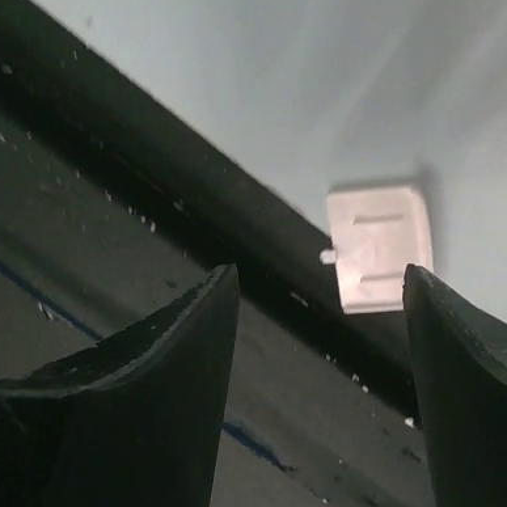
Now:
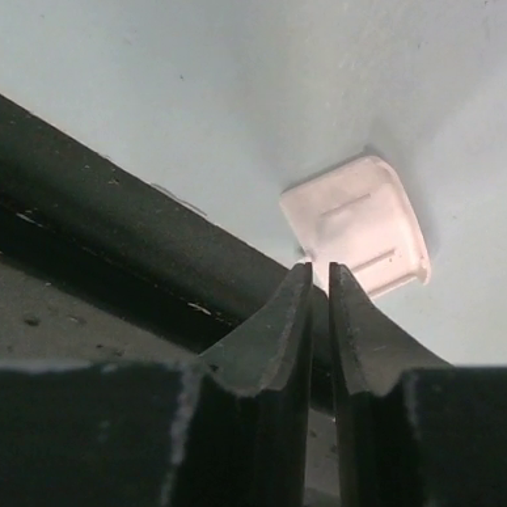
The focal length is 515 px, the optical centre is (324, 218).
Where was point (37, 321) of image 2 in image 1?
[175, 284]
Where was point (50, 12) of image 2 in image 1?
[208, 54]
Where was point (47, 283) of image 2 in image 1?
[185, 255]
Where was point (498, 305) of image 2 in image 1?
out of view
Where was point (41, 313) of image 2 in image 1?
[178, 278]
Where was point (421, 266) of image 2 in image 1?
moved
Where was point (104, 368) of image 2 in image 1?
on the gripper
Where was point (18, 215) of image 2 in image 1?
[174, 203]
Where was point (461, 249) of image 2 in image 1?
out of view
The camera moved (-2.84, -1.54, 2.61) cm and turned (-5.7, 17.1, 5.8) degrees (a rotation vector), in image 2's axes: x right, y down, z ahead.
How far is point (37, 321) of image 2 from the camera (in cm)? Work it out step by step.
Same point in image 1: (175, 284)
Lens distortion: small
With the camera's turn undone = (175, 284) rotated by (5.7, -17.1, -5.8) degrees = (-4, 263)
Shift in y = 263 - 321 = -58 px
Pixels from centre = 263 - 218 = 45 px
Depth = (focal length * move down - pixels from centre * move ahead) / shift = (515 * (-1.54) - 45 * 2.61) / (-58) = (-793.1 - 117.45) / (-58) = -910.55 / (-58) = 15.7 cm
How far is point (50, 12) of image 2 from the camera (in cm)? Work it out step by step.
Same point in image 1: (208, 54)
Lens distortion: small
With the camera's turn undone = (208, 54) rotated by (5.7, -17.1, -5.8) degrees = (-3, -8)
Shift in x = -3 - 50 = -53 px
Pixels from centre = -3 - 324 = -327 px
Depth = (focal length * move right - pixels from centre * move ahead) / shift = (515 * (-2.84) - (-327) * 2.61) / (-53) = (-1462.6 - (-853.47)) / (-53) = -609.13 / (-53) = 11.5 cm
